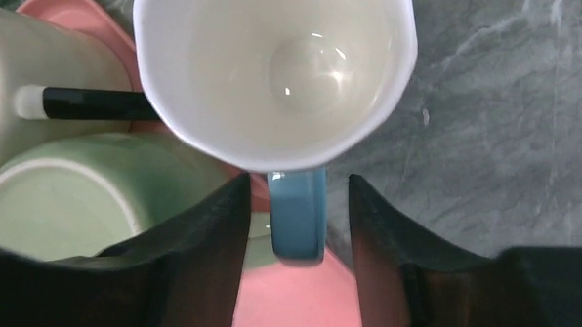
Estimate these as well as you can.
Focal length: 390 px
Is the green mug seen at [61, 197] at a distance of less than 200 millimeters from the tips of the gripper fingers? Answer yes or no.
Yes.
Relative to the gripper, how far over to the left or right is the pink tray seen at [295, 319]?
Left: 4 millimeters.
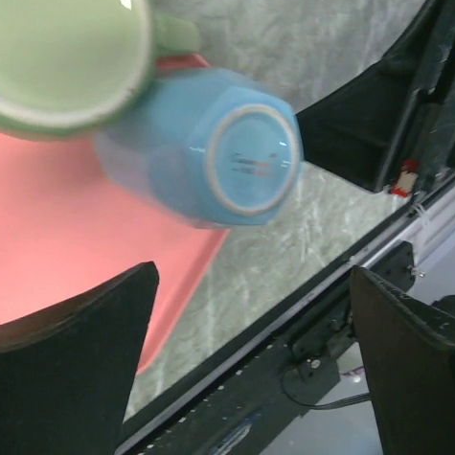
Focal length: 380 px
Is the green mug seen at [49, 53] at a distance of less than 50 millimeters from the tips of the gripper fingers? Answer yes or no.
No.
